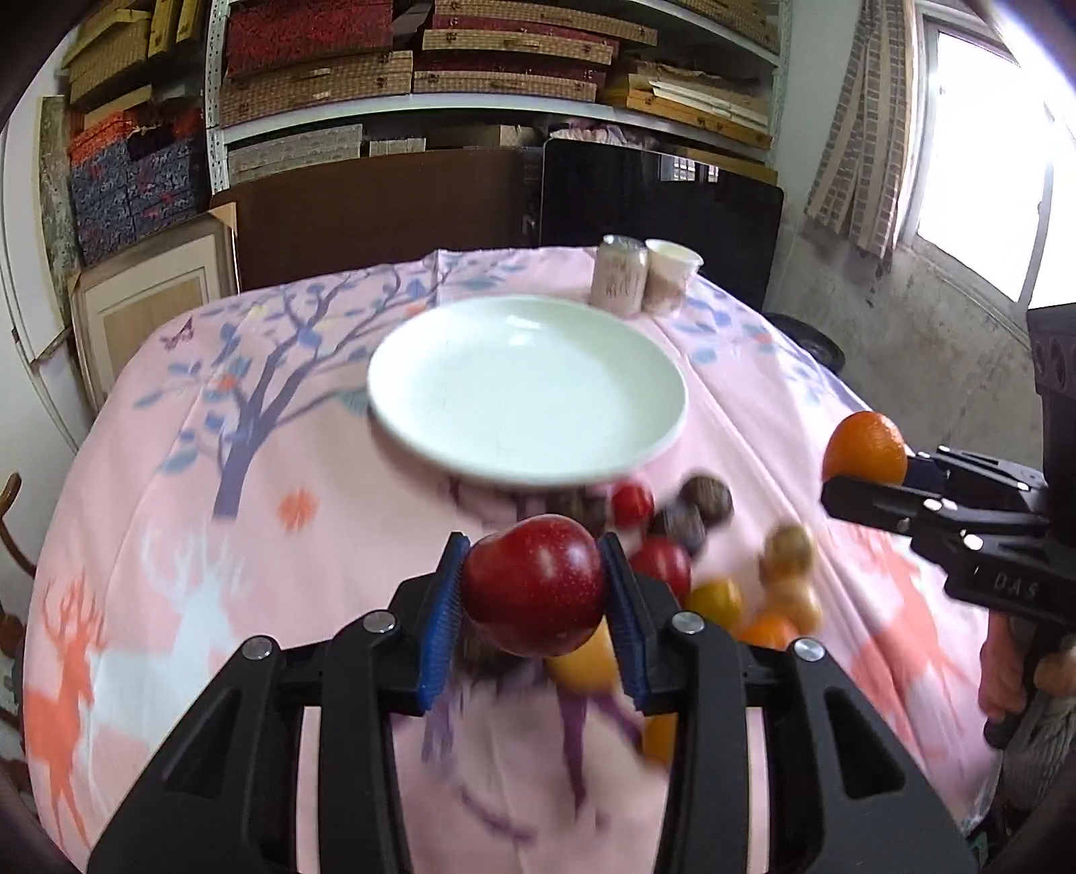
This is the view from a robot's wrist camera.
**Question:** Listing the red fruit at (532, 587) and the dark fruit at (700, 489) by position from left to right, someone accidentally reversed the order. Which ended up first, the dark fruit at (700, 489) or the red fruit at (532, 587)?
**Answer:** The dark fruit.

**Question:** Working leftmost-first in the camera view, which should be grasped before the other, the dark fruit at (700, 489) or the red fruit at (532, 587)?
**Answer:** The red fruit.

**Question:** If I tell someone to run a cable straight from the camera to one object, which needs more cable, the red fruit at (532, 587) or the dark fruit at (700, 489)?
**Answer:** The dark fruit.

